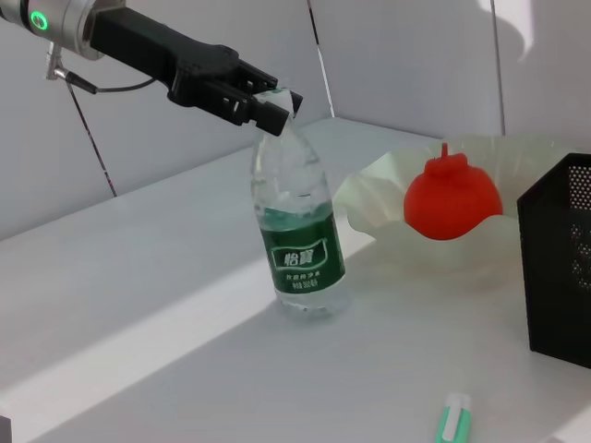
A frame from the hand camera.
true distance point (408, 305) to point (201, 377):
17 centimetres
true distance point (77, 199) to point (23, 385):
47 centimetres
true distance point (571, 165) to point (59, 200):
75 centimetres
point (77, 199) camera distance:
89 centimetres
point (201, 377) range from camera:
41 centimetres
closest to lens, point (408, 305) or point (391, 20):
Point (408, 305)
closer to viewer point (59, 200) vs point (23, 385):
Point (23, 385)
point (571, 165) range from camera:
36 centimetres
